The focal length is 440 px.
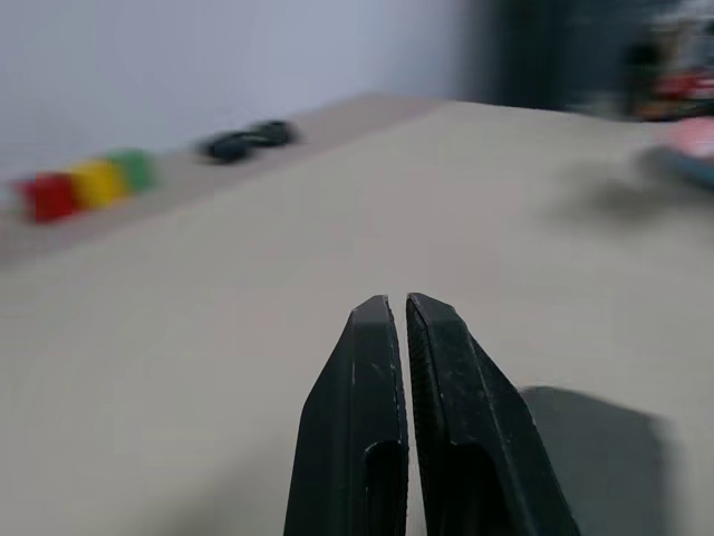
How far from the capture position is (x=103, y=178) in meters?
0.458

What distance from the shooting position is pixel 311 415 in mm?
66

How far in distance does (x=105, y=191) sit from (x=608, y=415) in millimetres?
486

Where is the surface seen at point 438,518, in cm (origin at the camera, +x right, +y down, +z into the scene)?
(1.2, 3.8, 6.6)

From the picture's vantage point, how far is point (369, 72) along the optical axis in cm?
82.6

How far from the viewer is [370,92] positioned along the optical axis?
2.763 ft

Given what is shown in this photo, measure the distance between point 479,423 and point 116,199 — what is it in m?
0.500

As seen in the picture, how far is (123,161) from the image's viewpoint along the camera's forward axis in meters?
0.469

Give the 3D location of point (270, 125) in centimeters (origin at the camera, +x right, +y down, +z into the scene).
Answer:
(-11.7, -19.6, 59.2)

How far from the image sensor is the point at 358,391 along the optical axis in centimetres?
6.5

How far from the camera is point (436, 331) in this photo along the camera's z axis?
0.252 ft

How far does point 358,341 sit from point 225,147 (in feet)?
1.696

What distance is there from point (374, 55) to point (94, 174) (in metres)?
0.569

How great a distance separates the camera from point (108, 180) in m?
0.462

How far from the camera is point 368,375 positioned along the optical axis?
0.068m

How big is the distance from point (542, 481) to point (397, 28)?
925 mm

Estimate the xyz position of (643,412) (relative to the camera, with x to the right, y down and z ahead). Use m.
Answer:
(0.118, 0.058, 0.179)

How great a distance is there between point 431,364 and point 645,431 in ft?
0.493
